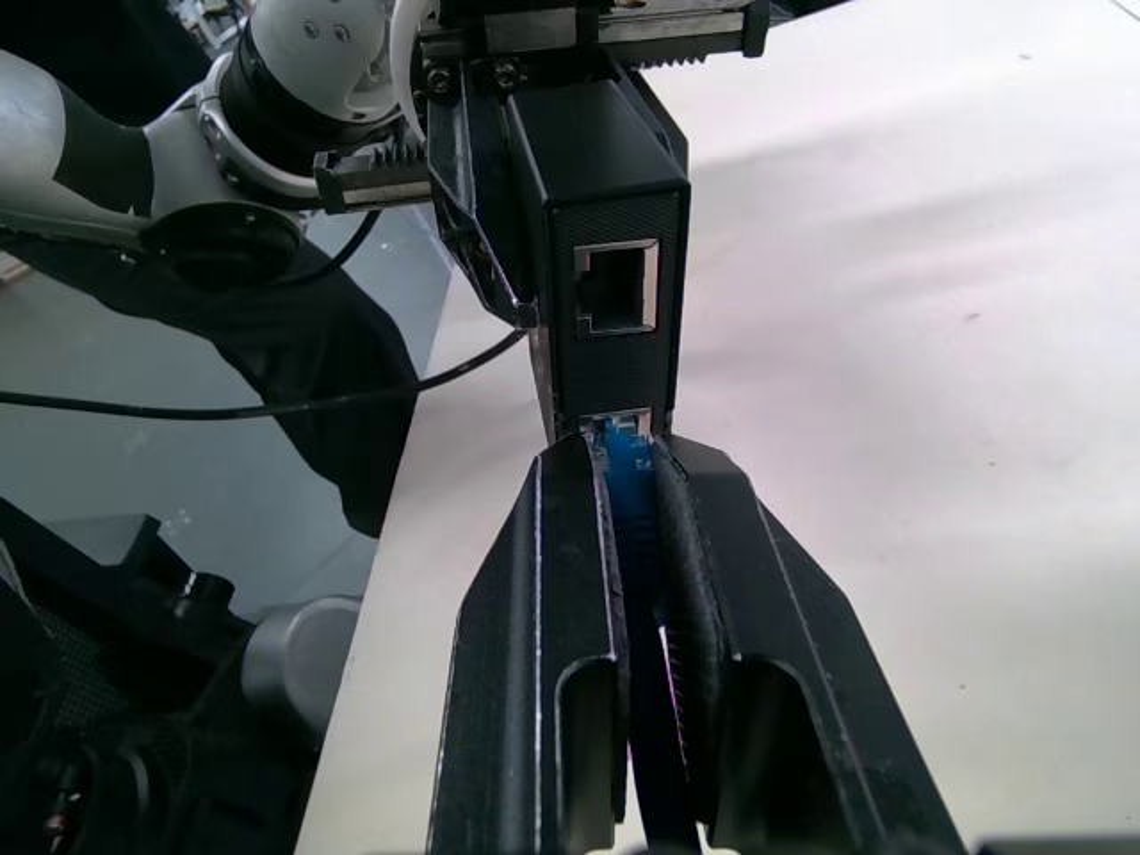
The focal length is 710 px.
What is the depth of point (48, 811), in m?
0.301
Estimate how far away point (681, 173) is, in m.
0.094
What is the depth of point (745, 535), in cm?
7.0
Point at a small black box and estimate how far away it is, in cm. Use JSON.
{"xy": [615, 268], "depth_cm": 9.8}
